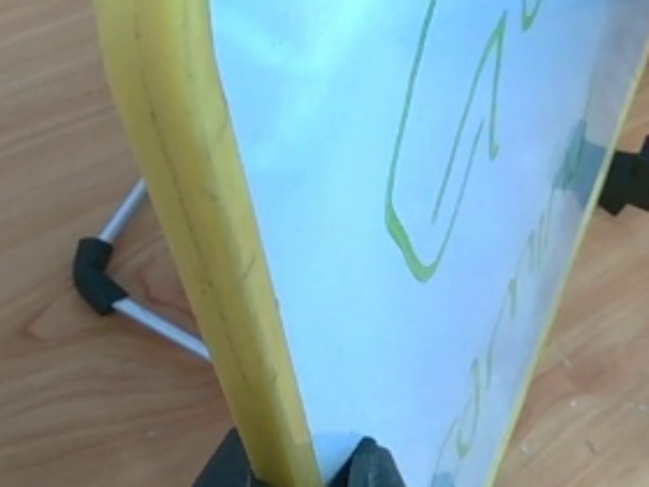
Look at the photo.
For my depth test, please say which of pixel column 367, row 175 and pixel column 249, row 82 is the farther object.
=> pixel column 367, row 175
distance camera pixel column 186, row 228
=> about 8.5 cm
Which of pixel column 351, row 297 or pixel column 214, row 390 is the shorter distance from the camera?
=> pixel column 351, row 297
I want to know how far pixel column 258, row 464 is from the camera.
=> about 11.7 cm
